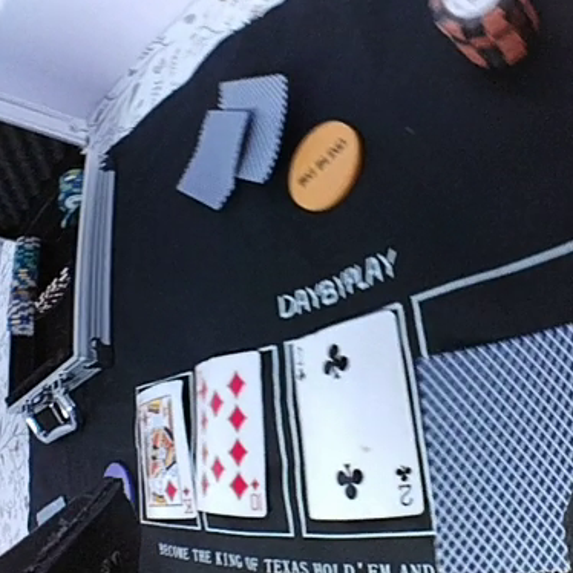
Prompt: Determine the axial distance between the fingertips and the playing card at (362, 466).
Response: 8.1 cm

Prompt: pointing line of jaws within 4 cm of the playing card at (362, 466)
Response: no

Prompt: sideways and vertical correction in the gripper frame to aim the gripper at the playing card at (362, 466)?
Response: right 0.6 cm, then down 8.2 cm

